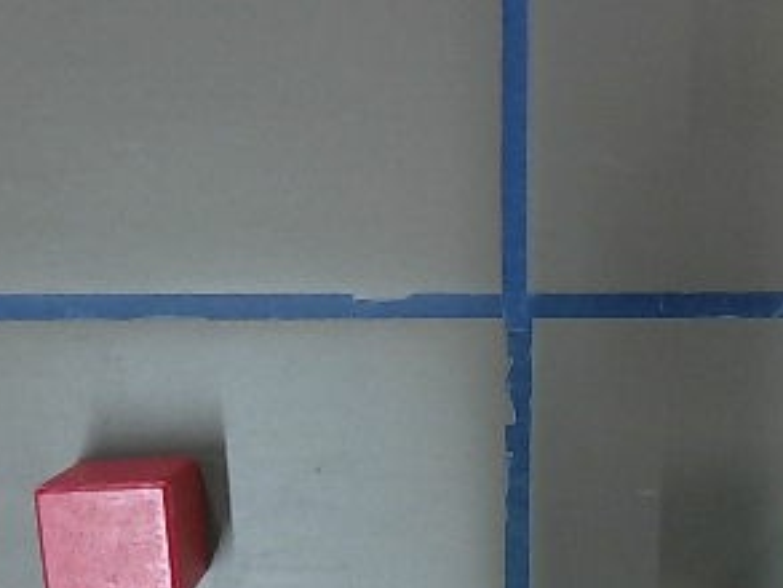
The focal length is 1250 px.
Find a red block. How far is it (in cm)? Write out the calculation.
Pixel: (121, 525)
Edges: (40, 541), (206, 531)
Size in the image = √((206 - 40)² + (541 - 531)²) = 166 px
Real size ≈ 6.3 cm
Distance from the camera = focal length × real size / size in the image = 1250 × 6.3 / 166 = 47.4 cm
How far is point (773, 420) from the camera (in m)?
0.483
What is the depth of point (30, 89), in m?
0.460
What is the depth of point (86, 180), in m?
0.467
